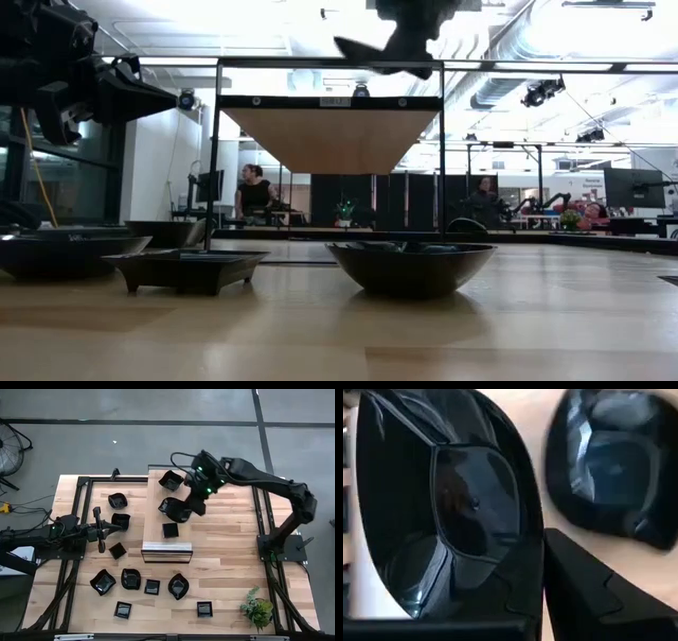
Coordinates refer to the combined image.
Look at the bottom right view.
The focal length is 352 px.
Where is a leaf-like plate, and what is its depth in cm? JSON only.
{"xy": [440, 503], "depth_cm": 12.1}
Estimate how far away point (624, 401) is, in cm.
19.1
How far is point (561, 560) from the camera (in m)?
0.08
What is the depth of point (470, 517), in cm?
11.8
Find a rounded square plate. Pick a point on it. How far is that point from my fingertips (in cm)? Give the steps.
Where the fingertips would meet: pixel (544, 542), depth ≈ 10.9 cm
Rounded square plate: pixel (620, 464), depth ≈ 18.7 cm
Forward = object depth - fingertip depth = 18.7 - 10.9 = 7.8 cm
Right of the fingertips ≈ 4.8 cm
Down from the fingertips ≈ -2.8 cm
Total distance = √(forward² + right² + down²) = √(7.8² + 4.8² + (-2.8)²) = 9.6 cm
